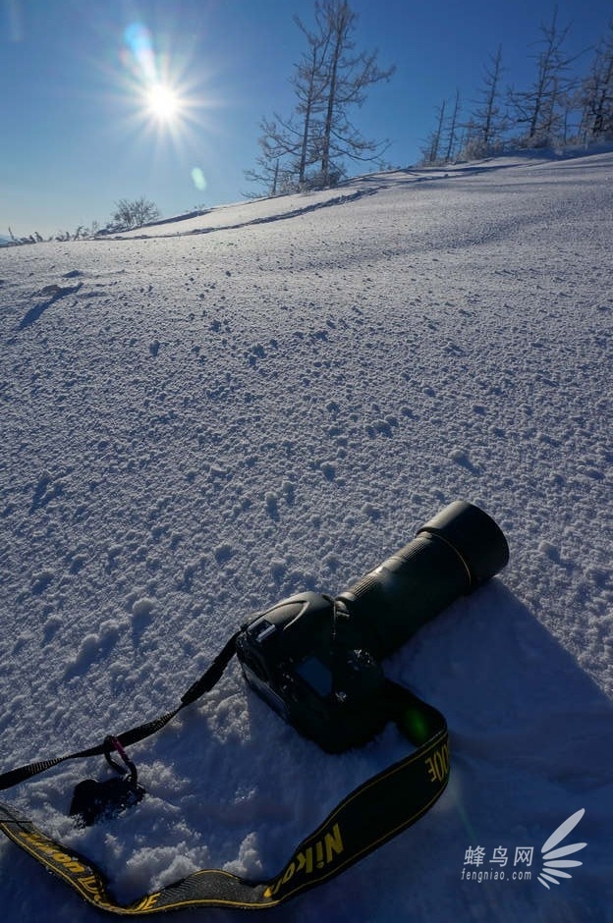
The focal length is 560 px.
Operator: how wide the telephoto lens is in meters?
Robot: about 0.072 metres
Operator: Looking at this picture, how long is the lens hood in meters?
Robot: about 0.084 metres
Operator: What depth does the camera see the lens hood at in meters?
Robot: about 0.560 metres
